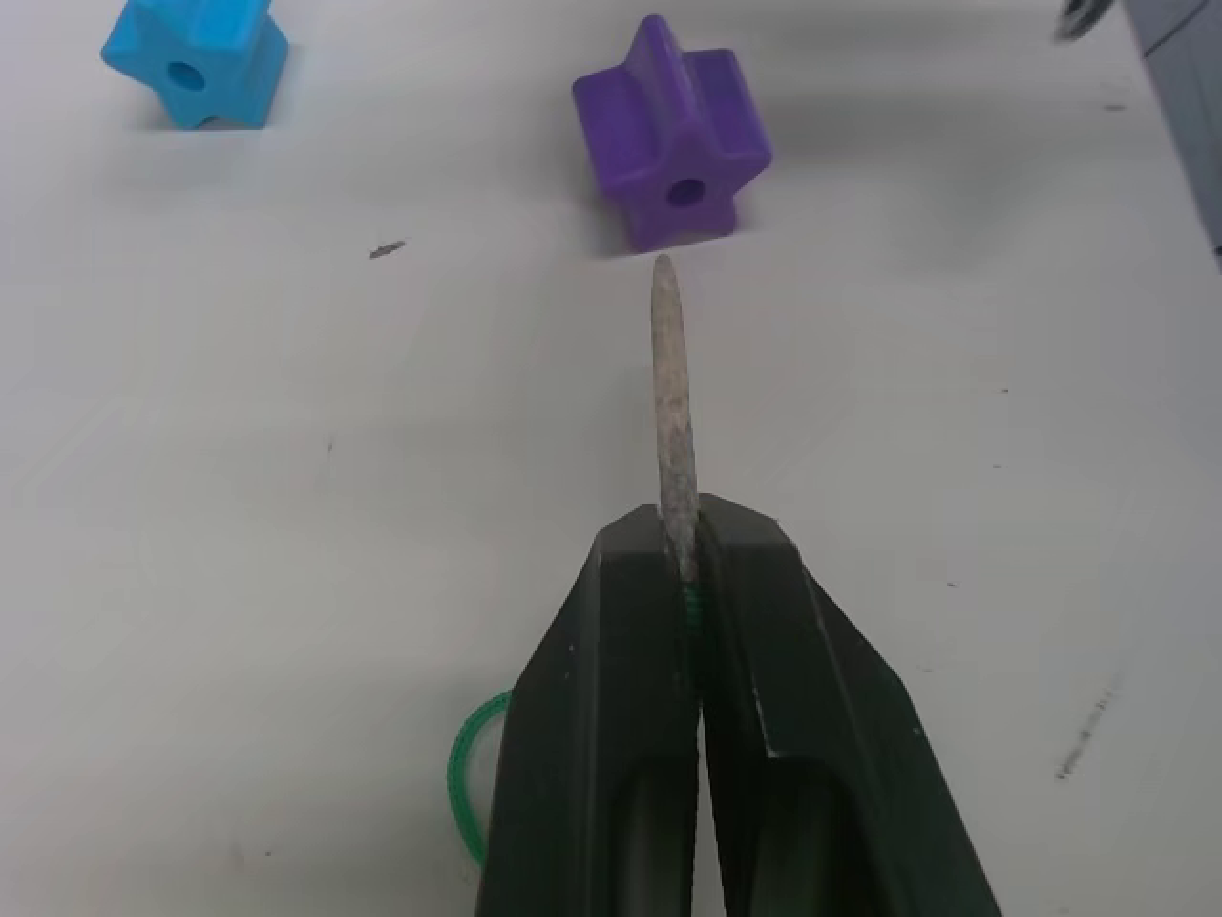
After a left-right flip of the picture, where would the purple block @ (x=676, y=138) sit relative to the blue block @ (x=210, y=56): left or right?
left
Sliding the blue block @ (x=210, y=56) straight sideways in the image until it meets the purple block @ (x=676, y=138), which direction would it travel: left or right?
right
